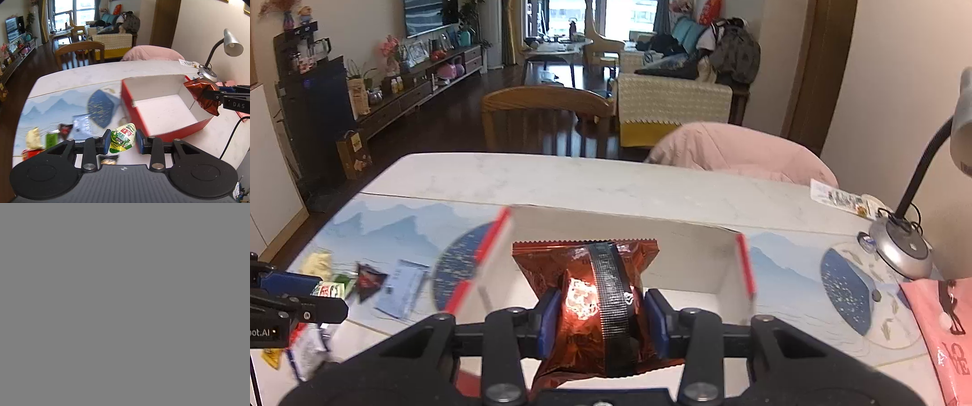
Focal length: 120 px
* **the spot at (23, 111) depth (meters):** 0.370
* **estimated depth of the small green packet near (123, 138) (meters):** 0.141
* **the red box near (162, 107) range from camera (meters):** 0.442
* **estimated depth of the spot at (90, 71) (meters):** 0.589
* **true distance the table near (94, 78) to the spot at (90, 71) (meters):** 0.070
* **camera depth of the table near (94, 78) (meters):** 0.548
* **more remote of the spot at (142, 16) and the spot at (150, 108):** spot at (142, 16)
